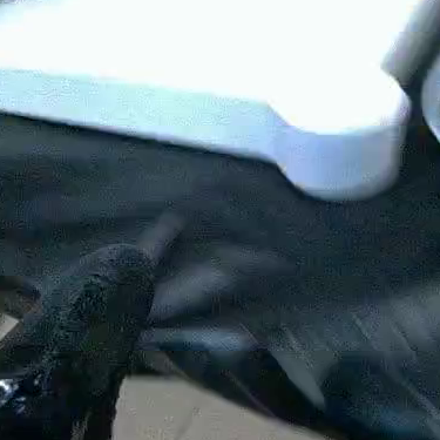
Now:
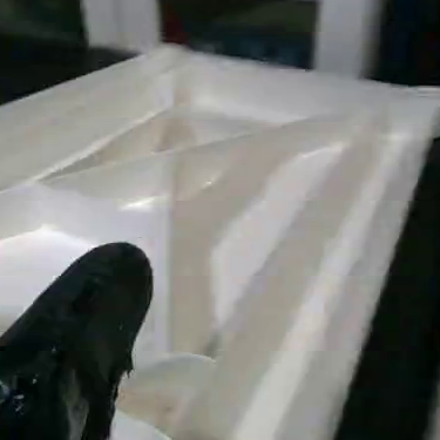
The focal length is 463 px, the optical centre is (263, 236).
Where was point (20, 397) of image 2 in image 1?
on the gripper
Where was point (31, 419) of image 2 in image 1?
on the gripper
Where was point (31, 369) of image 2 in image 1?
on the gripper
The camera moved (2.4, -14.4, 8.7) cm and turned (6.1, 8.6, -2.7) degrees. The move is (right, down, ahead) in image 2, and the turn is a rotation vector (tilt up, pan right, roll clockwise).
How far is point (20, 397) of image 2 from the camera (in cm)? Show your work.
Same point in image 1: it moves with the camera, so can't triangulate
Estimated depth ≈ 5.9 cm
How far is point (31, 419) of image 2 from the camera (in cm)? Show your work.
Same point in image 1: it moves with the camera, so can't triangulate
Estimated depth ≈ 5.9 cm
